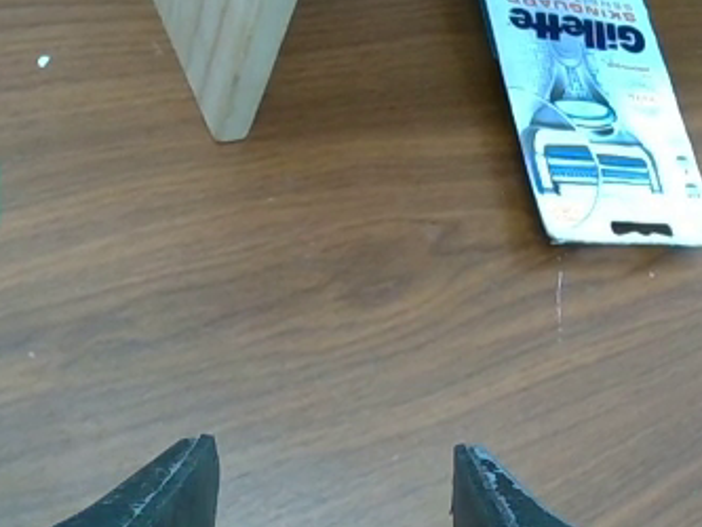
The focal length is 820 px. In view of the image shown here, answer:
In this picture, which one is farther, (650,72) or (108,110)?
(650,72)

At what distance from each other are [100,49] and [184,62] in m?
0.035

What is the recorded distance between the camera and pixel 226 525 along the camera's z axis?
278 mm

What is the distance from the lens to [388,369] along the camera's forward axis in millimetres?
327

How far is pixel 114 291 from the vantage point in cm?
30.6

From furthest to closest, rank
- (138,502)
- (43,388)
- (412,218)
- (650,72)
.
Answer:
(650,72) > (412,218) > (43,388) > (138,502)

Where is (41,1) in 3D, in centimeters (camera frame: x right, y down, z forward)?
(-13.0, -11.0, 35.7)

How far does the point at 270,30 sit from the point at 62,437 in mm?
159

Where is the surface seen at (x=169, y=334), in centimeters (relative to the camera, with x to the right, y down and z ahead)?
(-6.7, 2.7, 30.5)

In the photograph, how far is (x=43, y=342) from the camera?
0.945ft

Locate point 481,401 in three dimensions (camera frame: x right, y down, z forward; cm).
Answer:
(5.4, 5.7, 33.4)

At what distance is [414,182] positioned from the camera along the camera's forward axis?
0.377 metres

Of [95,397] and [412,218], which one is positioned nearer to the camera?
[95,397]

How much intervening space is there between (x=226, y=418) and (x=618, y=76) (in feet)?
0.886

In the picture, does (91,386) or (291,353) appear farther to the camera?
(291,353)

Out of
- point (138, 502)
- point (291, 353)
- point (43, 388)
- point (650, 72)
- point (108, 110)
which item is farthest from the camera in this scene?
point (650, 72)

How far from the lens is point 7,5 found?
350mm

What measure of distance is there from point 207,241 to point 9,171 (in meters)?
0.077

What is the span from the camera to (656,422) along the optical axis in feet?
1.172

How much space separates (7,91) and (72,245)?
2.82 inches

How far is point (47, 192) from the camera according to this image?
316mm

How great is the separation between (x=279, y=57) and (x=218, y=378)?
0.160 m

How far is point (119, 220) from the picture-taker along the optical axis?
1.051 feet
